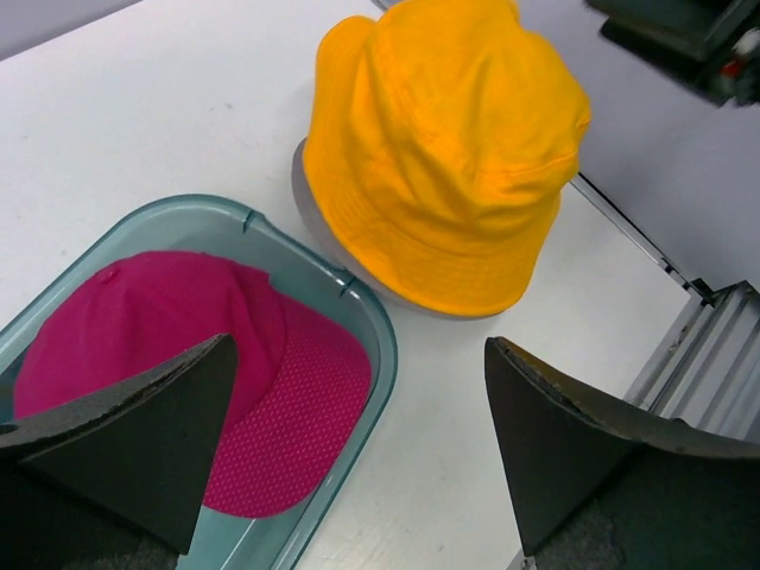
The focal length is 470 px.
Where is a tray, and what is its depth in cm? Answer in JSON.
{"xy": [211, 225], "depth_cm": 38.1}
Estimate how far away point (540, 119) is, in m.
0.270
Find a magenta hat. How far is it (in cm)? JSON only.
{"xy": [154, 303], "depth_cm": 30.3}
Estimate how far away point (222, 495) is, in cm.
32.1
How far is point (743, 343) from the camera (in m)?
0.551
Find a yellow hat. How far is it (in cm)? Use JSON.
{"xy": [449, 118], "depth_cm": 25.7}
